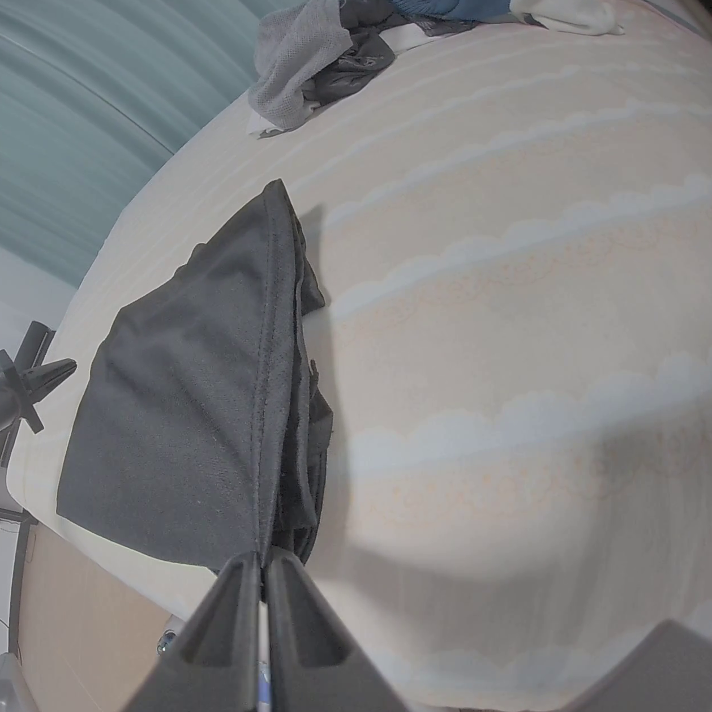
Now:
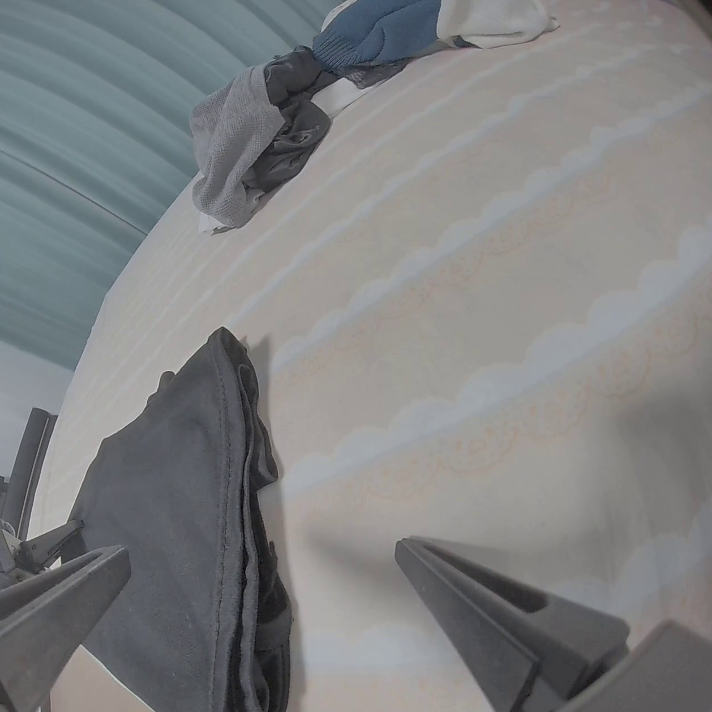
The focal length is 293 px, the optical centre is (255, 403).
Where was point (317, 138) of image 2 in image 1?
[381, 66]
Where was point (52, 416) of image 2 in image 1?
[51, 331]
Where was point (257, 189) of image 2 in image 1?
[313, 100]
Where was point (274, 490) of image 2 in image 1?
[320, 316]
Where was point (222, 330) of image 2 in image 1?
[279, 182]
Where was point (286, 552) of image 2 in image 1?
[331, 366]
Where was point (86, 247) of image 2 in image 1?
[109, 159]
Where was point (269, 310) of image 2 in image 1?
[321, 186]
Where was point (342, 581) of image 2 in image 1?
[393, 382]
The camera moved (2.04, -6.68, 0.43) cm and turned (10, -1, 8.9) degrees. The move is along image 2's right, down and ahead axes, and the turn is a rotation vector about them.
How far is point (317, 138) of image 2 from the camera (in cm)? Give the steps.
In image 1: (381, 66)
Lens distortion: too large to triangulate
Depth by eye ≈ 26.2 cm
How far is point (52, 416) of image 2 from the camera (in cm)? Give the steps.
In image 1: (51, 331)
Lens distortion: too large to triangulate
Depth by eye ≈ 224.3 cm
